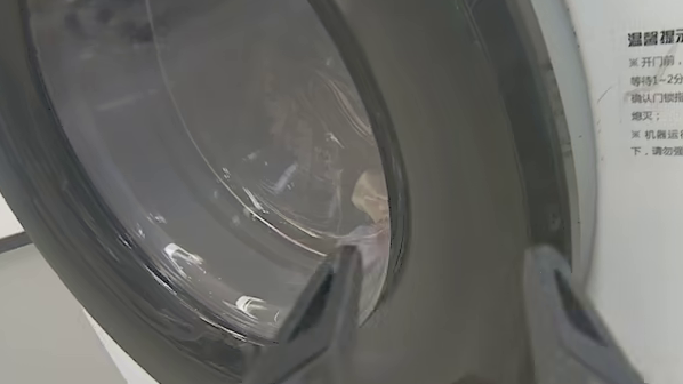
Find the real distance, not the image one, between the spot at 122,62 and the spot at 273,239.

about 0.165 m

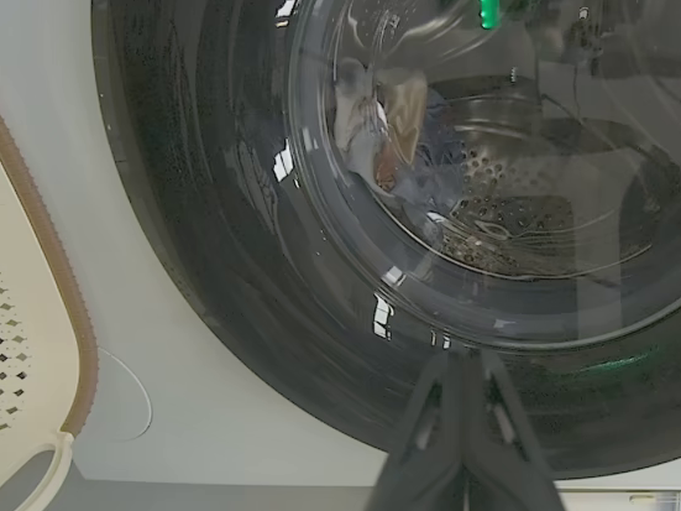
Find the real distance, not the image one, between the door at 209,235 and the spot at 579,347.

about 0.245 m

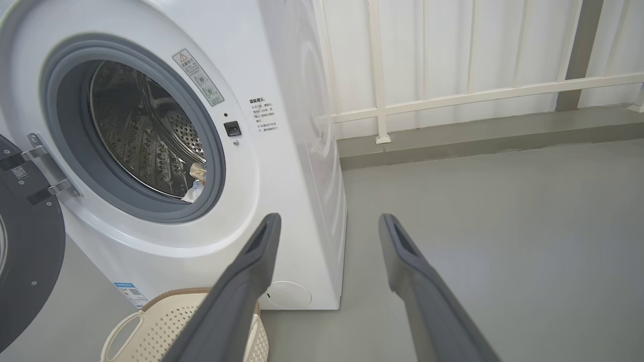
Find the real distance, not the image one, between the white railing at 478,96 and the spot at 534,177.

about 0.409 m

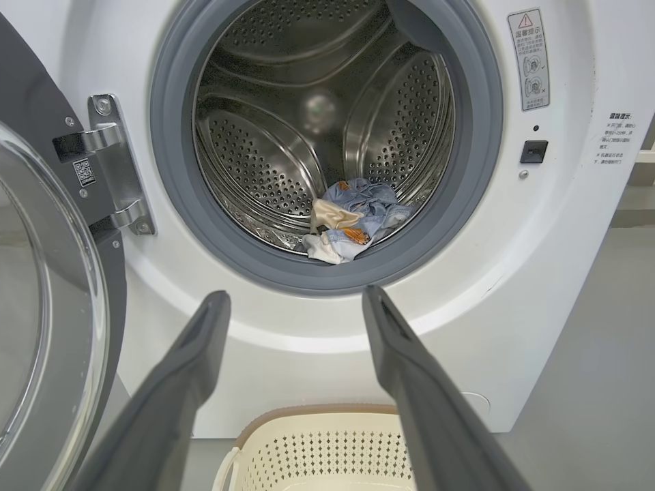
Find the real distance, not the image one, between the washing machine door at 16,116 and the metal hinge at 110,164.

about 0.086 m

